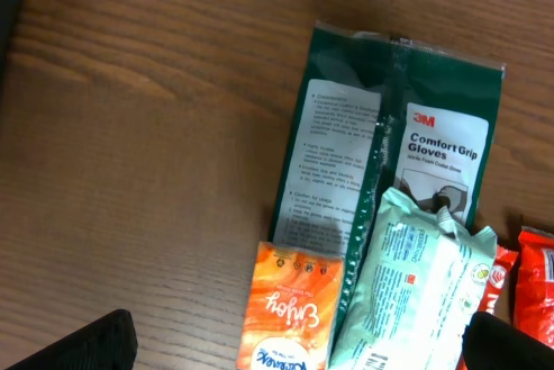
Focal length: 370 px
If the orange tissue packet seen at <296, 290> and the pale green wipes packet seen at <427, 263> swapped places, which way would the pale green wipes packet seen at <427, 263> have to move across the image, left or right? Answer in JSON.
Answer:
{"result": "left"}
Which direction, left or right, in the camera's frame, would you tell someone to slide the gripper so it sits level with the pale green wipes packet seen at <427, 263> side to side? Answer in JSON.
Answer:
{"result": "right"}
